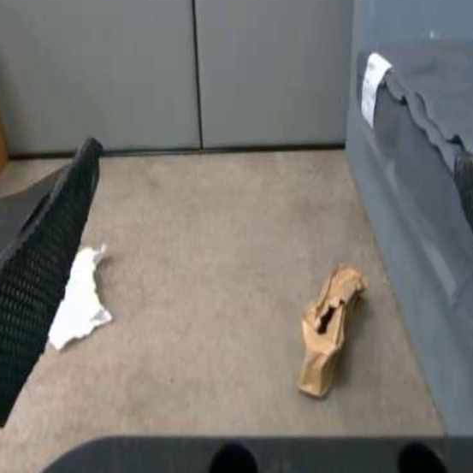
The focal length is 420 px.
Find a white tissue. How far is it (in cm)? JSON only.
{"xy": [82, 314], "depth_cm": 70.1}
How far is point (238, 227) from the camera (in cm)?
89.2
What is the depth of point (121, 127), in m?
1.129
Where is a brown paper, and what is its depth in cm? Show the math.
Pixel: (328, 314)
Opposite edges: (302, 321), (344, 336)
Size in pixels = √((344 - 302)² + (336 - 321)²) = 45 px
Actual size ≈ 6.2 cm
Distance = focal length · actual size / size in pixels = 420 · 6.2 / 45 = 57.9 cm
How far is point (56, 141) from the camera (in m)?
1.146
